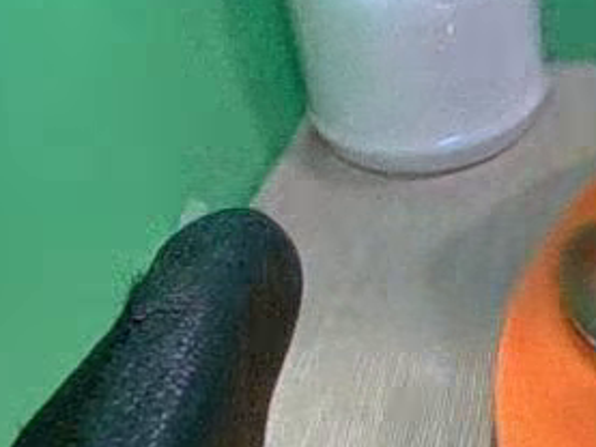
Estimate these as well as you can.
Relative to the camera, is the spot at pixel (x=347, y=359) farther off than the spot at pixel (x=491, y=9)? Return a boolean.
false

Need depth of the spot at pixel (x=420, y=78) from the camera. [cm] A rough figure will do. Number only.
36

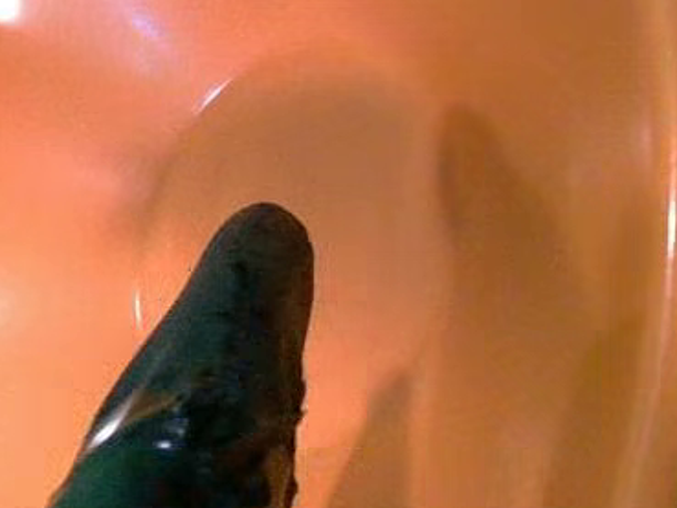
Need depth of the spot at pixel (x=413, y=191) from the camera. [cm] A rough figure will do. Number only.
13

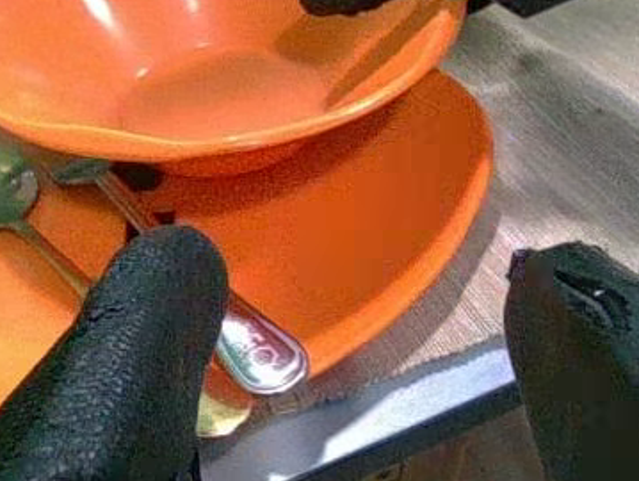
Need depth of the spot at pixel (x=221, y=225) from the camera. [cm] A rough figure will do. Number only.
26

